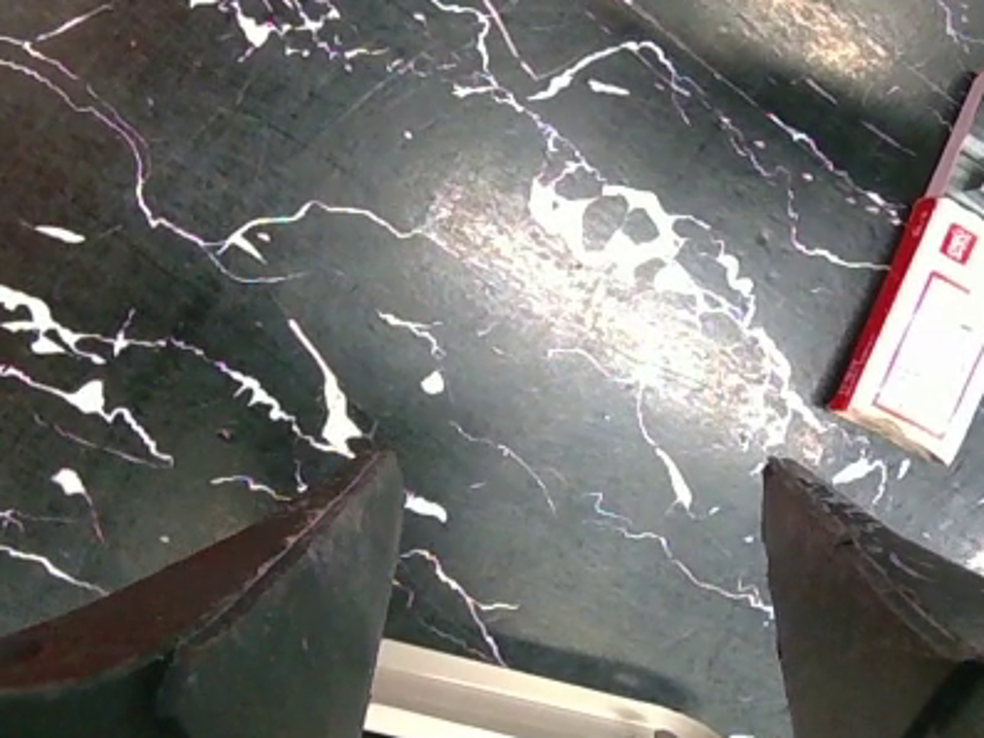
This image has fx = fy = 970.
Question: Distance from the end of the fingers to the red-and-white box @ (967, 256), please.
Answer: 175mm

